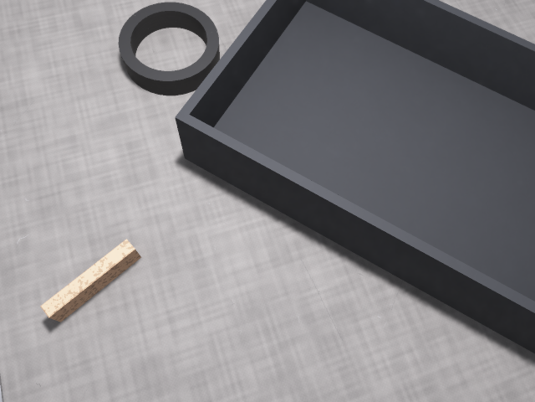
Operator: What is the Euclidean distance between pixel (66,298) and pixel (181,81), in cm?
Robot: 22.3
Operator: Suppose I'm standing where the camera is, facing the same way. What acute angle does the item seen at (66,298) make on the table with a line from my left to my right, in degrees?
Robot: 43
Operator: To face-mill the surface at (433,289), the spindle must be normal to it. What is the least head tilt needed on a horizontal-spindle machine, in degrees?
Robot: 0
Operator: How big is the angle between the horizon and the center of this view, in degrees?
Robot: 68
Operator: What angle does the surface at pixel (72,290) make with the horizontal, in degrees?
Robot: 0
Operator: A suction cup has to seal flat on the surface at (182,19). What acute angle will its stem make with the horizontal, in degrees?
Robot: 0
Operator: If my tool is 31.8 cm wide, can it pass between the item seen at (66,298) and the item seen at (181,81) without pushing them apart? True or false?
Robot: false
